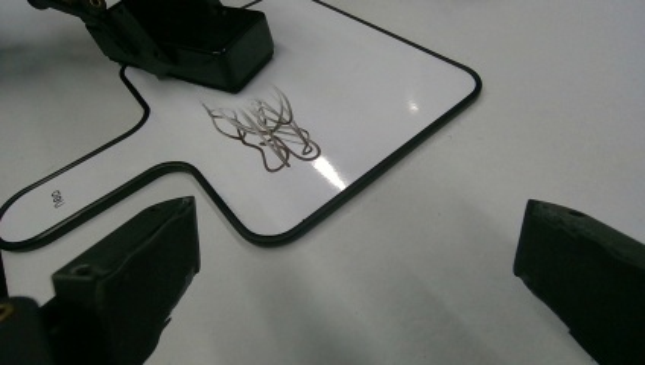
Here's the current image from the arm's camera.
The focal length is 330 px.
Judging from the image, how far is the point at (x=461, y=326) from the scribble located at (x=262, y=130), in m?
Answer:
Best guess: 0.134 metres.
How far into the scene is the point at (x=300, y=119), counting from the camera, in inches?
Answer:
Approximately 7.4 inches.
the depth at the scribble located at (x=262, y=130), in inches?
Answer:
Its depth is about 7.3 inches.
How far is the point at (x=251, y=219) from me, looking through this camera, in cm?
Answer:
It's about 15.1 centimetres away.
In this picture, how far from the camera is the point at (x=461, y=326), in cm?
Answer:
Roughly 11.8 centimetres from the viewpoint.
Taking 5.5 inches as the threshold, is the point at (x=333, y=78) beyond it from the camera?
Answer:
Yes.
